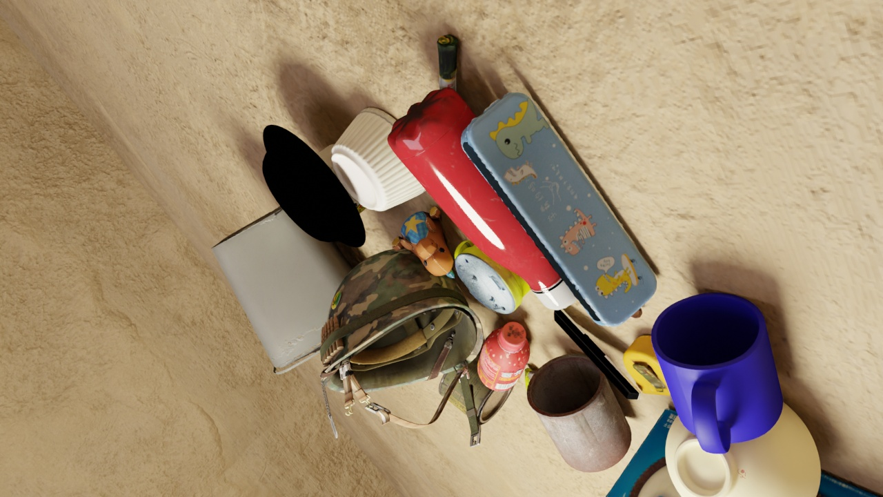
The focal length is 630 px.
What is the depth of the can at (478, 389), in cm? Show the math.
Opposite edges: (451, 372), (494, 415)
Real size across the view ≈ 8.9 cm
Size in the image = √((494 − 451)² + (415 − 372)²) = 61 px
Distance = focal length × real size / size in the image = 630 × 8.9 / 61 = 91.9 cm
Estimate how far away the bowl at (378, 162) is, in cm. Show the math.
Opposite edges: (360, 112), (399, 205)
Real size across the view ≈ 11.3 cm
Size in the image = √((399 − 360)² + (205 − 112)²) = 101 px
Distance = focal length × real size / size in the image = 630 × 11.3 / 101 = 70.5 cm
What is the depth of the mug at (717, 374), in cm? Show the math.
Opposite edges: (695, 295), (748, 441)
Real size across the view ≈ 11.6 cm
Size in the image = √((748 − 695)² + (441 − 295)²) = 155 px
Distance = focal length × real size / size in the image = 630 × 11.6 / 155 = 47.1 cm
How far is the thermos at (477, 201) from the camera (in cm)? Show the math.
Opposite edges: (412, 104), (571, 305)
Real size across the view ≈ 23.2 cm
Size in the image = √((571 − 412)² + (305 − 104)²) = 256 px
Distance = focal length × real size / size in the image = 630 × 23.2 / 256 = 57.1 cm
